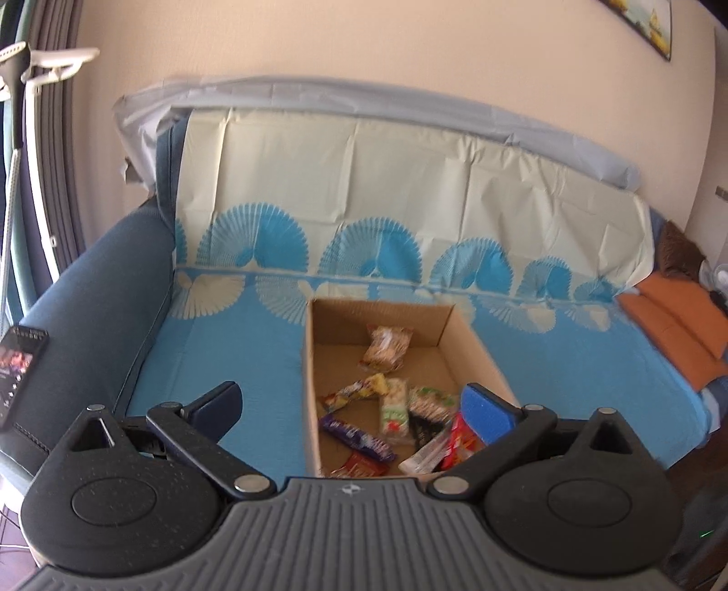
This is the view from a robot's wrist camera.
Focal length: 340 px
Query: Which is further off, the point at column 580, row 60 or the point at column 164, row 123?
a: the point at column 580, row 60
b: the point at column 164, row 123
Result: a
Query: how far apart the point at column 580, row 60 and the point at column 164, row 123
a: 53 inches
b: 26 inches
Result: a
Query: What's the depth of the point at column 421, row 52 in this frame?
a: 19 inches
b: 7 inches
c: 12 inches
d: 30 inches
Result: d
Query: Depth estimate for the point at column 108, row 112, please.
a: 27 inches
b: 13 inches
Result: a
